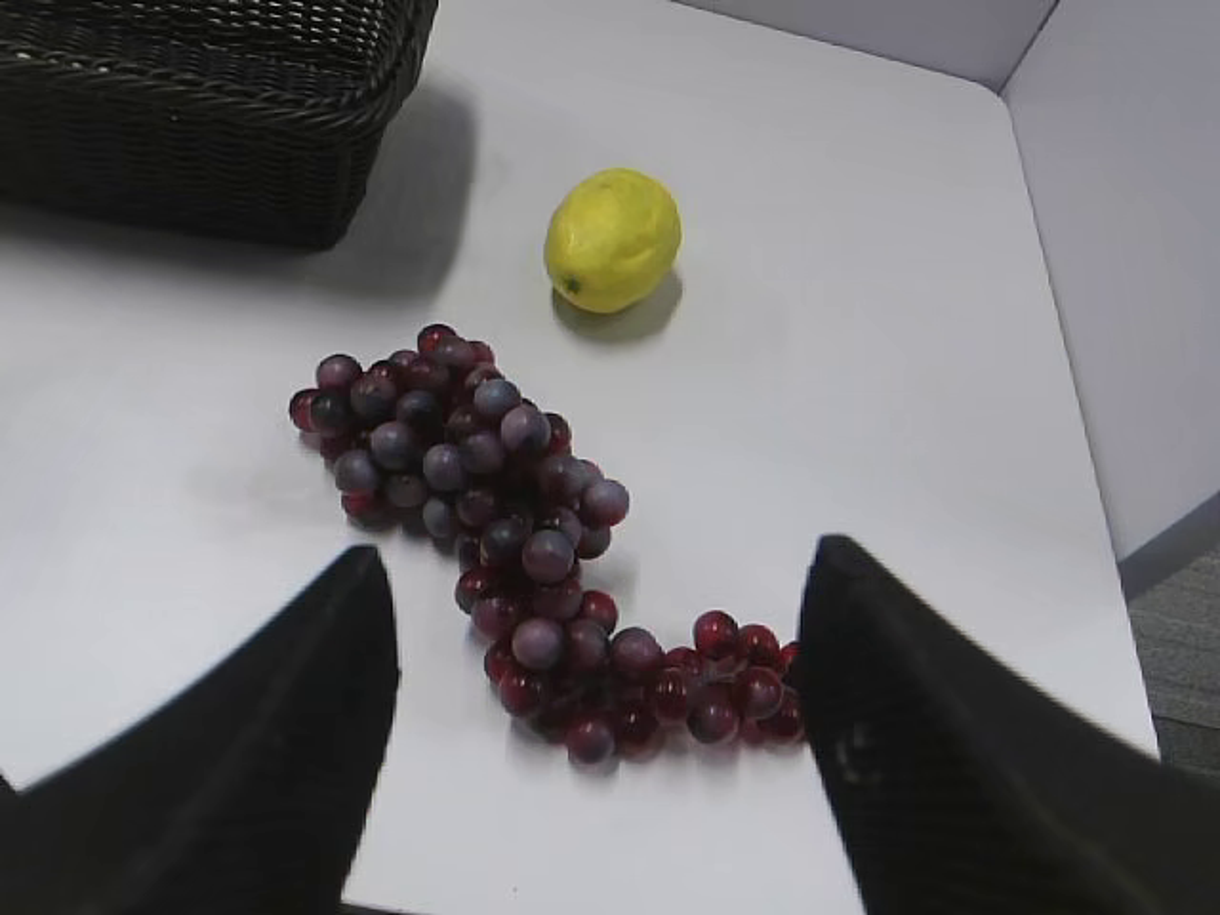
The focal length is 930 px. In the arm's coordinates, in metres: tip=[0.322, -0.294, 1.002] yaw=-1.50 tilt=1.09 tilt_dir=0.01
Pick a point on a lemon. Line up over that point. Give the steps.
Lemon: at (610, 237)
Spot straight below the gripper: below the image
Gap right in the image ≈ 0.027 m
Gap up in the image ≈ 0.259 m
Image right, in the arm's axes = (cos(yaw), sin(yaw)) = (cos(-1.50), sin(-1.50)) = (0.071, -0.997)
Image up, in the arm's axes = (-sin(yaw), cos(yaw)) = (0.997, 0.071)
Move = gap right * image right + gap up * image up = 0.027 * (0.071, -0.997) + 0.259 * (0.997, 0.071) = (0.260, -0.009) m
New position = tip + move = (0.322, -0.294) + (0.260, -0.009) = (0.582, -0.303) m
Length of the move = sqrt(0.260^2 + (-0.009)^2) = 0.260 m
Lined up already (within 0.02 m)? 0.260 >= 0.02, so no
